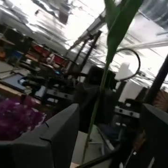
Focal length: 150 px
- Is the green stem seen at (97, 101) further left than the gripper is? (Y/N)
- Y
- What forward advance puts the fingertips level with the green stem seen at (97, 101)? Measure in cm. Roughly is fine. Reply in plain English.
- Around 8 cm forward.
